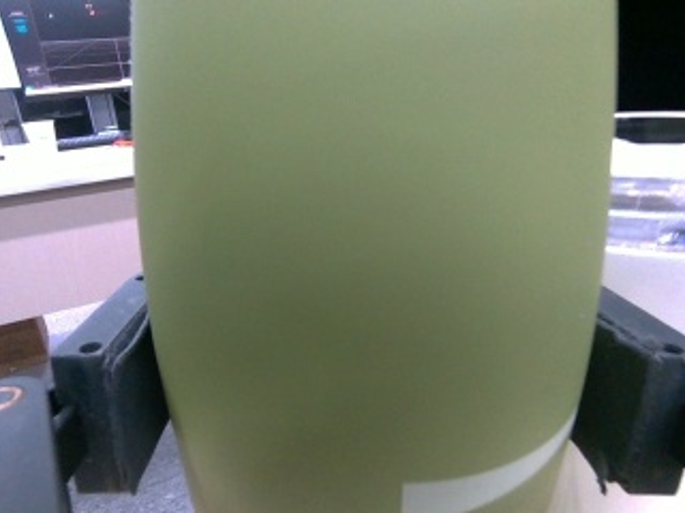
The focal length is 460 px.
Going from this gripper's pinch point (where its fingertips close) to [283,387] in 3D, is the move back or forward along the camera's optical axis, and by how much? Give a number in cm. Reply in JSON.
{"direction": "back", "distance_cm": 5.4}

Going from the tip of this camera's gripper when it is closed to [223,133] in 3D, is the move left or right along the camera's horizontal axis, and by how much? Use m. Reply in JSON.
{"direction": "left", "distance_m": 0.017}

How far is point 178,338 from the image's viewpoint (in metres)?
0.064

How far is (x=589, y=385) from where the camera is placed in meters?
0.082

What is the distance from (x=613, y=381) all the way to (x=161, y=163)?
76mm

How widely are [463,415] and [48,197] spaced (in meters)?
1.384

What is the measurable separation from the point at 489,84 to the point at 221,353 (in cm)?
4.5

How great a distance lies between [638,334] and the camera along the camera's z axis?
75 millimetres

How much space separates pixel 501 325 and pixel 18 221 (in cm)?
141.1

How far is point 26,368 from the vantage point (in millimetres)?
1603

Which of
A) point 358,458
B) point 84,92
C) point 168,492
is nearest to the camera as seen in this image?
point 358,458

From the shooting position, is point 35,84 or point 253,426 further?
point 35,84

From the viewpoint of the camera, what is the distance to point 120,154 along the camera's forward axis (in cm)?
126.6

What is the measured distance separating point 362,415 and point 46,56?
69.62 inches

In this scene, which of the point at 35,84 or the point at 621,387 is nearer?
the point at 621,387

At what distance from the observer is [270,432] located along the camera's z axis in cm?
6.2

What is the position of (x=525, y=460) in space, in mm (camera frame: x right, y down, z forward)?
(26, 29, 68)

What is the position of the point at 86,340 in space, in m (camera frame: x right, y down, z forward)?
(-0.039, 0.013, 0.068)

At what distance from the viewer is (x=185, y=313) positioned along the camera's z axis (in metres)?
0.061

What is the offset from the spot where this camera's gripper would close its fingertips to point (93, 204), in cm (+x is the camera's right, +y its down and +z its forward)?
(-69.4, -15.2, 112.6)

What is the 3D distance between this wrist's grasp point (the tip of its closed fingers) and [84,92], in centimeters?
172.7

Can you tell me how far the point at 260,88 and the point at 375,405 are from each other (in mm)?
40

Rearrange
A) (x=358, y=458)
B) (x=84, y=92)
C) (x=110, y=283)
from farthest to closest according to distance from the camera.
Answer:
1. (x=84, y=92)
2. (x=110, y=283)
3. (x=358, y=458)

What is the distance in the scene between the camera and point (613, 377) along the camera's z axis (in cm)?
7.7

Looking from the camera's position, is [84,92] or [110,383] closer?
[110,383]

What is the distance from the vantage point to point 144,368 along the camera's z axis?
75mm

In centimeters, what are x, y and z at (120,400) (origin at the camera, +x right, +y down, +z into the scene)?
(-3.4, 2.2, 6.8)
